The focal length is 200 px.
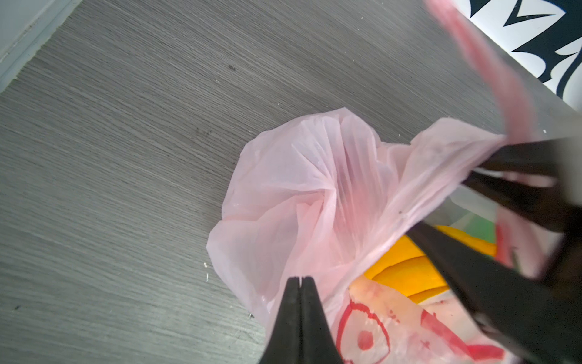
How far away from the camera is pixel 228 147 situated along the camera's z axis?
8.78 inches

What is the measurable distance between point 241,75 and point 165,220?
0.168 m

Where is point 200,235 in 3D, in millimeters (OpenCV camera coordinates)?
(-98, 57, 202)

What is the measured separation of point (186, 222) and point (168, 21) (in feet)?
0.678

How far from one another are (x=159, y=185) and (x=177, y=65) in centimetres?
12.2

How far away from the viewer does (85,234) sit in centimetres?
17.6

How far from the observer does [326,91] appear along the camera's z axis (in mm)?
272

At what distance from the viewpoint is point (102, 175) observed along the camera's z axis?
0.610 ft

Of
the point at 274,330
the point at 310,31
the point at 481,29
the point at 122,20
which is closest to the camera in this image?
the point at 274,330

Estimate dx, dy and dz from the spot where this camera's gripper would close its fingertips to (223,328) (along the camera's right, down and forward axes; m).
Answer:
(-0.072, 0.089, 0.102)

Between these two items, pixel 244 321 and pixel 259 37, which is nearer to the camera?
pixel 244 321

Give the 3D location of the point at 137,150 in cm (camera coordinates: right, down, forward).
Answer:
(-15.7, -2.1, 19.7)

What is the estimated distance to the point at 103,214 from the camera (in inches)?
7.17

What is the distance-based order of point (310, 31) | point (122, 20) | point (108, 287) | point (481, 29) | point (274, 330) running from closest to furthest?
1. point (274, 330)
2. point (108, 287)
3. point (122, 20)
4. point (310, 31)
5. point (481, 29)

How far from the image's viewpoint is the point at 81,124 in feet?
0.614

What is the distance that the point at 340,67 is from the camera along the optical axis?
28.5cm

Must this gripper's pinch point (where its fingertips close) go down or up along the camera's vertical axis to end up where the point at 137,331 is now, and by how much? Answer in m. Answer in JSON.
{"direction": "down", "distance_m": 0.078}

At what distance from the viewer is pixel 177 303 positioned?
0.189 meters

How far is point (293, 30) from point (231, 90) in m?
0.118

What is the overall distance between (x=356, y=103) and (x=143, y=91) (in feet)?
0.824

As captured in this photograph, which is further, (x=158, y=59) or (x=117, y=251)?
(x=158, y=59)

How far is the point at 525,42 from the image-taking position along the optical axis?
1.377 ft

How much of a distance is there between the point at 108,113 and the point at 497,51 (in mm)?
650

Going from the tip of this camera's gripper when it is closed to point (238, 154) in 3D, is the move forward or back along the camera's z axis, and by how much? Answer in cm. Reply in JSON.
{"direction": "forward", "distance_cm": 13.1}

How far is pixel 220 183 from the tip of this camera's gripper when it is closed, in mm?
152

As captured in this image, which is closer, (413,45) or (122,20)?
(122,20)

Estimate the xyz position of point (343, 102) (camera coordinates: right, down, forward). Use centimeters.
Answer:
(6.2, -9.1, 27.8)
